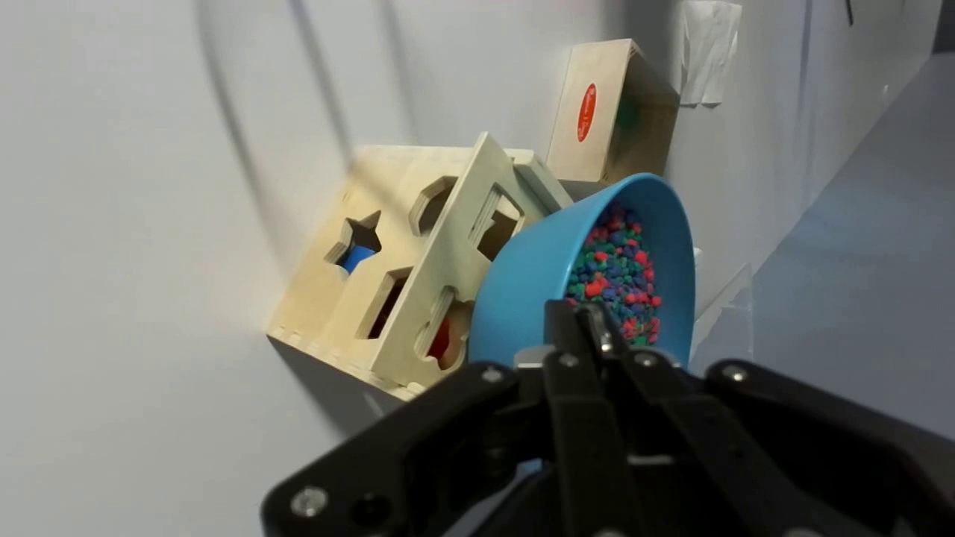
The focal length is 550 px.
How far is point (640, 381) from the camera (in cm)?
11.9
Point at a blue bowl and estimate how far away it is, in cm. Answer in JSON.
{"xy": [528, 273], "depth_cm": 23.2}
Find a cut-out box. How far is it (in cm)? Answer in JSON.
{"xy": [349, 319], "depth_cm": 29.3}
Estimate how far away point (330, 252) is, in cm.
33.3
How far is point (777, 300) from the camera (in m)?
1.046
